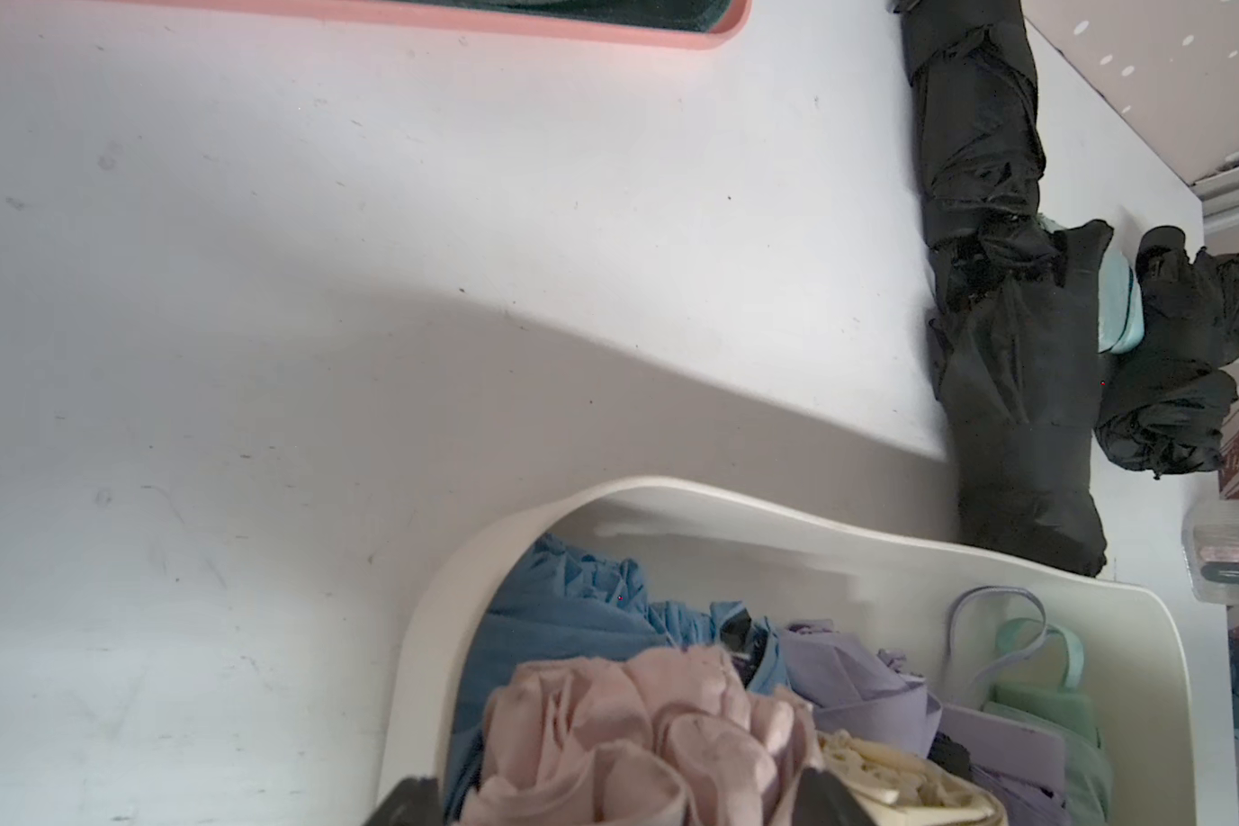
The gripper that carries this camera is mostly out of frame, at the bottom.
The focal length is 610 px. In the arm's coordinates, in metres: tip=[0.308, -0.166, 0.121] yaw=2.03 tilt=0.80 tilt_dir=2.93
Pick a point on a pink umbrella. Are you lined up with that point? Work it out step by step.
Pink umbrella: at (609, 824)
Going straight down, the gripper lands at: (538, 744)
Gap right in the picture ≈ 0.006 m
Gap up in the picture ≈ -0.010 m
Picture right, in the arm's axes = (cos(yaw), sin(yaw)) = (cos(2.03), sin(2.03)) = (-0.443, 0.896)
Picture up, in the arm's axes = (-sin(yaw), cos(yaw)) = (-0.896, -0.443)
Move = gap right × picture right + gap up × picture up = 0.006 × (-0.443, 0.896) + (-0.010) × (-0.896, -0.443) = (0.006, 0.010) m
New position = tip + move = (0.308, -0.166) + (0.006, 0.010) = (0.314, -0.156) m
Distance to move = √(0.006² + 0.010²) = 0.012 m
Lined up (within 0.02 m)? 0.012 < 0.02, so yes
